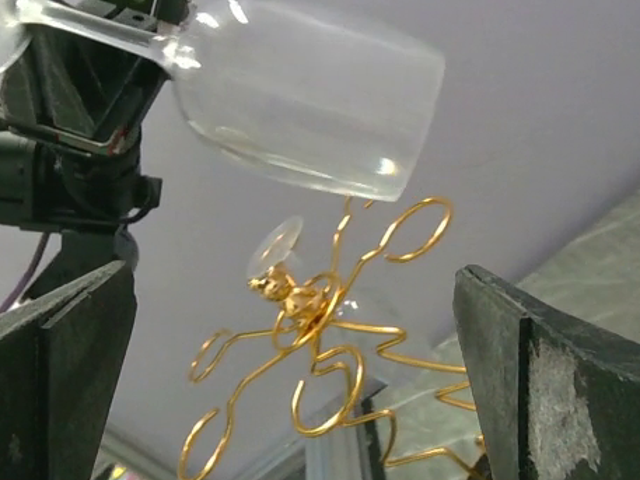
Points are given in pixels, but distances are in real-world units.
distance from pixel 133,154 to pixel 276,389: 528 mm
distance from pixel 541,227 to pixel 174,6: 531 mm
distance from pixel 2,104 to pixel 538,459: 320 mm
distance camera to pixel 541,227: 710 mm
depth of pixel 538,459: 100 mm
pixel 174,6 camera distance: 379 mm
